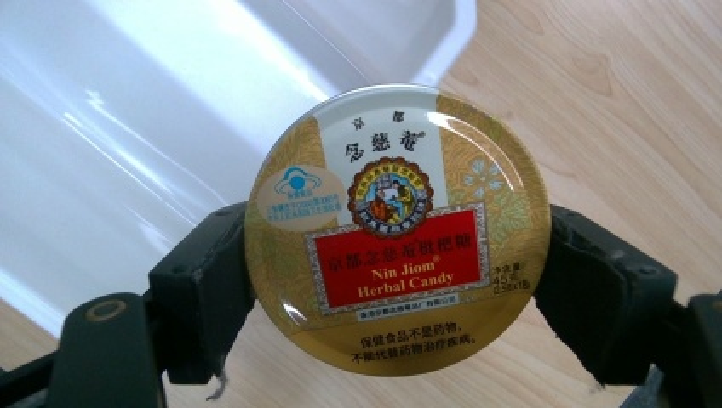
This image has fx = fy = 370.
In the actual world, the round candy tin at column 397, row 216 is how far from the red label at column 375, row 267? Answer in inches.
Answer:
approx. 0.5 in
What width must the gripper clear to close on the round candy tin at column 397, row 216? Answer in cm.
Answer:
approx. 6.7 cm
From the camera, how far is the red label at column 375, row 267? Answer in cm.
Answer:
approx. 8.0 cm
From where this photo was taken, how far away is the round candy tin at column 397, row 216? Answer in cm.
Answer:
approx. 7.8 cm
